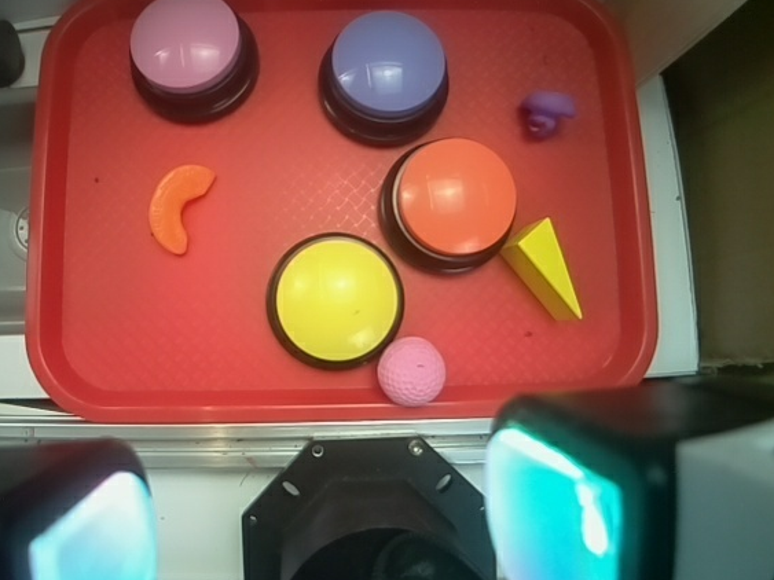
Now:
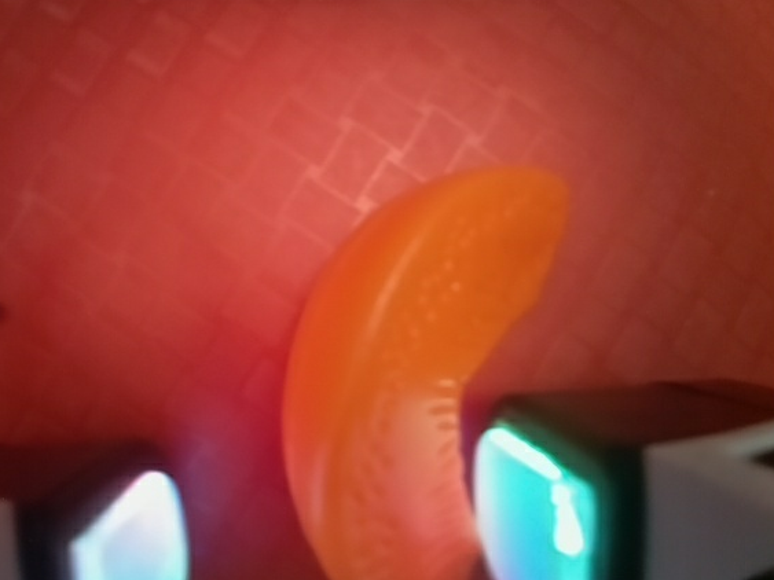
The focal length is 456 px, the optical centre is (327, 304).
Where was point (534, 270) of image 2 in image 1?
[199, 185]
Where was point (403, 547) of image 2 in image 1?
[152, 234]
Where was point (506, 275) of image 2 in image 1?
[190, 183]
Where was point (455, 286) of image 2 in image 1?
[176, 182]
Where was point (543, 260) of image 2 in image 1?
[203, 184]
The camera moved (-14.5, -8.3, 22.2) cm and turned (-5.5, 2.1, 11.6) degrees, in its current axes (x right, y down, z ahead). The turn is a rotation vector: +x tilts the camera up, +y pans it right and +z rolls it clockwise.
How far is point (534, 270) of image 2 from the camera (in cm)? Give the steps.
Same point in image 1: (199, 185)
Lens distortion: small
Corrected for the turn = (199, 185) rotated by (5.5, -2.1, -11.6) degrees = (150, 167)
Shift in x = 150 - 534 = -384 px
Pixels from centre = 150 - 327 = -177 px
Depth = (focal length × move right - pixels from centre × move ahead) / shift = (456 × (-14.5) - (-177) × 22.2) / (-384) = (-6612 - (-3929.4)) / (-384) = -2682.6 / (-384) = 7.0 cm
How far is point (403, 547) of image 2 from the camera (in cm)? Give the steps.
Same point in image 1: (152, 234)
Lens distortion: small
Corrected for the turn = (152, 234) rotated by (5.5, -2.1, -11.6) degrees = (114, 227)
Shift in y = 227 - 547 = -320 px
Pixels from centre = 227 - 304 = -77 px
Depth = (focal length × move down - pixels from centre × move ahead) / shift = (456 × (-8.3) - (-77) × 22.2) / (-320) = (-3784.8 - (-1709.4)) / (-320) = -2075.4 / (-320) = 6.5 cm
